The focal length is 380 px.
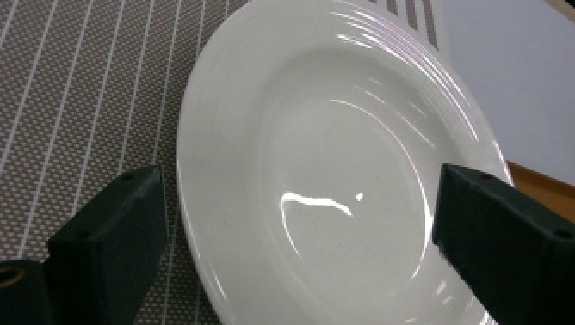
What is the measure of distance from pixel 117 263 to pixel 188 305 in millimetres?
90

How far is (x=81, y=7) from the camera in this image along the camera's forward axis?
0.524 feet

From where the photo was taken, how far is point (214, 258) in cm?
12.4

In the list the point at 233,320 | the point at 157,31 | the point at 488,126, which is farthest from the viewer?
the point at 488,126

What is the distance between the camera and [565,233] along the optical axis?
0.070 m

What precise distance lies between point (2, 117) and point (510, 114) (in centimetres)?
38.4

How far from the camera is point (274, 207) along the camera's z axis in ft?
0.557

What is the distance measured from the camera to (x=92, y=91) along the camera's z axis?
0.496 ft

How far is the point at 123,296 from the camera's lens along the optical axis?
66 millimetres

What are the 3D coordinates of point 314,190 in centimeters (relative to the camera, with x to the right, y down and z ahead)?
(1.3, 1.4, 19.0)

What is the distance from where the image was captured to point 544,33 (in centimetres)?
47.5

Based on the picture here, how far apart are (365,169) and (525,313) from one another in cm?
14.5

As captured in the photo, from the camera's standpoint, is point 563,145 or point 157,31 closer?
point 157,31

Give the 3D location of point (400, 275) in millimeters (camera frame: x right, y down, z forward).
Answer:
(60, 61, 202)

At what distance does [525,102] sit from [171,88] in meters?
0.360

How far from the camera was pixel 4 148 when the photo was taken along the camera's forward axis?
0.419 feet

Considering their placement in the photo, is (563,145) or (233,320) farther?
(563,145)

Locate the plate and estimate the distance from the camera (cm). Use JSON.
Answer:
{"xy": [338, 167], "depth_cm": 20.4}
